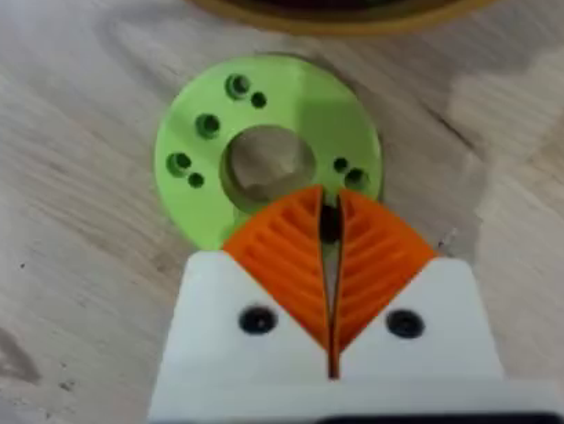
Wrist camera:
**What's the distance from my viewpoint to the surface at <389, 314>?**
11.8 cm

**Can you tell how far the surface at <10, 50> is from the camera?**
20.7 cm

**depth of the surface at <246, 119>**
19.0 cm

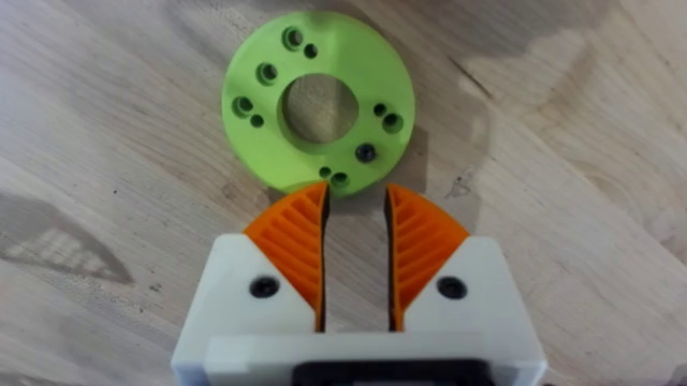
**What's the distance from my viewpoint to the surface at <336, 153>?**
18.9 cm

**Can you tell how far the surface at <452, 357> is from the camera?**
9.5 cm

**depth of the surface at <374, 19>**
18.4 cm

